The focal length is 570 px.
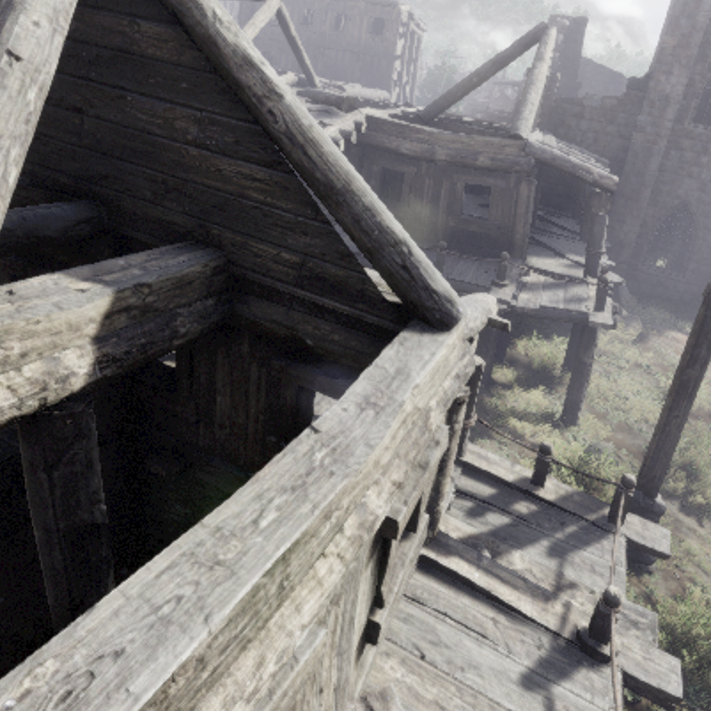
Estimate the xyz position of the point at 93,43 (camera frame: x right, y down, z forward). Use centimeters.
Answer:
(-269, -323, 565)

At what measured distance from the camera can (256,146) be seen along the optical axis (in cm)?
524

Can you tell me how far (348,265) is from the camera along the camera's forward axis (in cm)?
523

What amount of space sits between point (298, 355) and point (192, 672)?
13.3ft

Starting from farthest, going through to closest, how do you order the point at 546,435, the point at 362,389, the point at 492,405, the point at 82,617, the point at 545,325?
the point at 545,325 → the point at 492,405 → the point at 546,435 → the point at 362,389 → the point at 82,617

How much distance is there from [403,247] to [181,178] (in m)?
2.51

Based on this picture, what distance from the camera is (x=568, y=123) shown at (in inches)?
887

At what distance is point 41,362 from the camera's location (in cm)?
417

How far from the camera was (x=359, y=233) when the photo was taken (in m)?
4.95

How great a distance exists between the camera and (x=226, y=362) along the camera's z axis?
660cm

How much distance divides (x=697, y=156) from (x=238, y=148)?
22929 mm

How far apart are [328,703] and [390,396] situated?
2.40 meters

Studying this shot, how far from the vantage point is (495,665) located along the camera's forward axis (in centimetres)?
585

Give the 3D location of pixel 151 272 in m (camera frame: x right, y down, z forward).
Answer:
(-1.78, -0.76, 5.02)

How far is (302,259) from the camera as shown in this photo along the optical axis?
17.8 ft

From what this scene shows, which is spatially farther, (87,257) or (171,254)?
(87,257)

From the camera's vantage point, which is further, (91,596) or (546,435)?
(546,435)

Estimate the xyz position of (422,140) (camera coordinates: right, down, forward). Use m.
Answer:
(1.81, -5.75, 14.50)

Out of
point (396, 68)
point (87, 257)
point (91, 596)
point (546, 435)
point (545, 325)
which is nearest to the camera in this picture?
point (91, 596)

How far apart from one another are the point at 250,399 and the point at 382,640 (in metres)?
2.81

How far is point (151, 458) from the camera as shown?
7.57 m

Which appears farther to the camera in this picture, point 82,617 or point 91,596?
point 91,596

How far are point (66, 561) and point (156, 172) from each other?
3.74 metres
